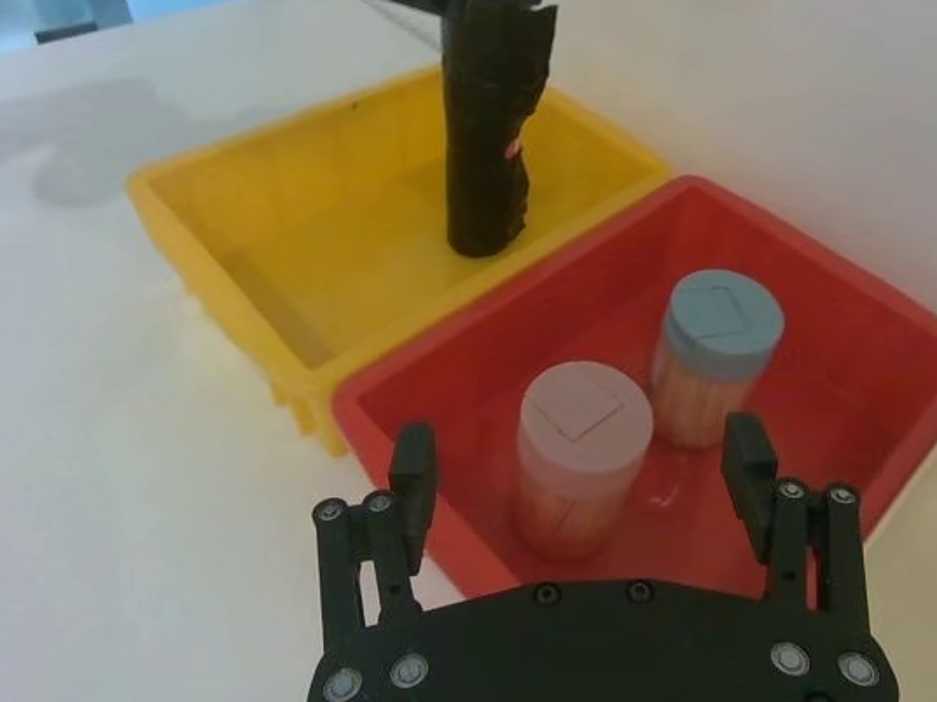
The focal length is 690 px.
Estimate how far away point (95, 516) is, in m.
0.308
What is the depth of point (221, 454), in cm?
33.0
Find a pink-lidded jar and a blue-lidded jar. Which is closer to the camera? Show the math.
Pink-lidded jar: pixel (576, 507), depth ≈ 25.8 cm
Blue-lidded jar: pixel (719, 327), depth ≈ 29.2 cm
Depths: 25.8 < 29.2
Answer: pink-lidded jar
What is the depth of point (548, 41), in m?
0.328
